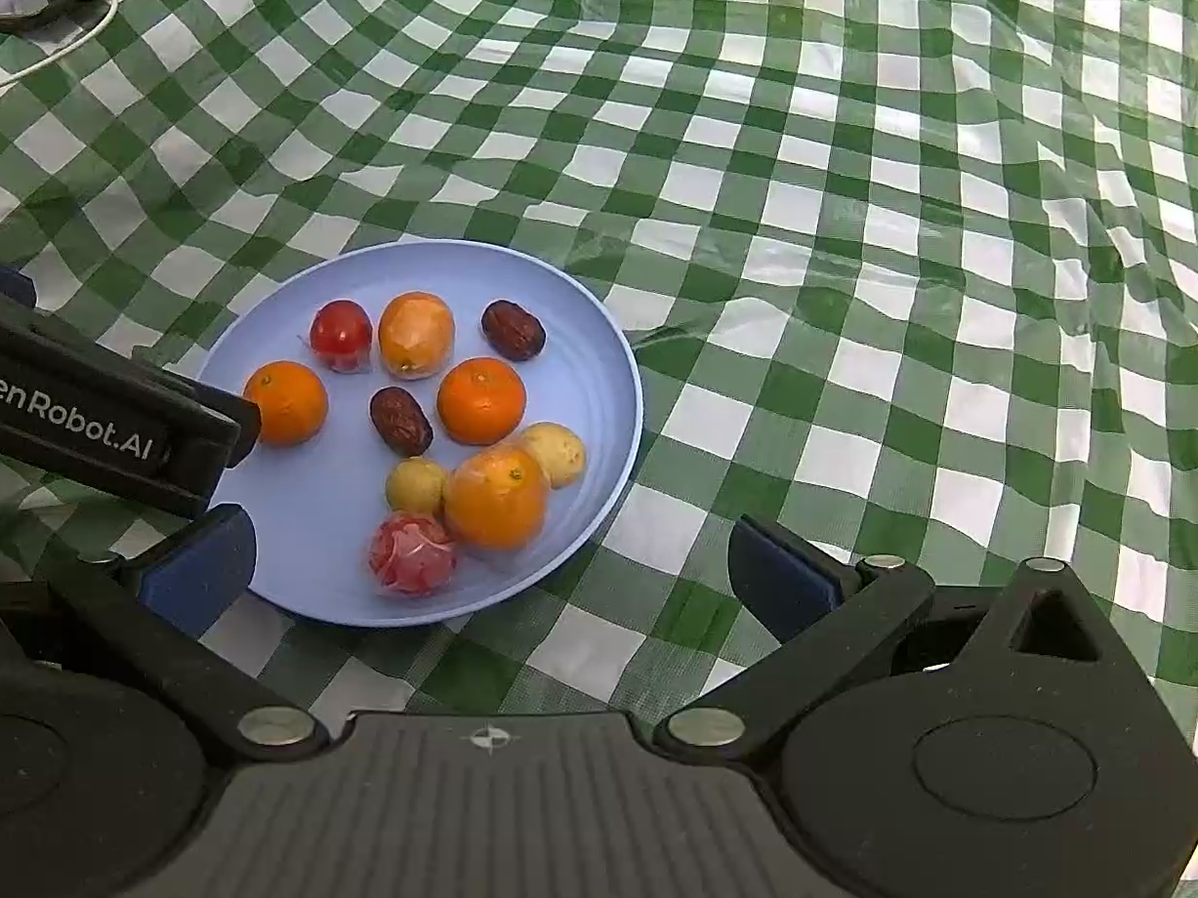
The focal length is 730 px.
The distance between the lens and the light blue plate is 297 mm.
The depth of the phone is 354 mm.
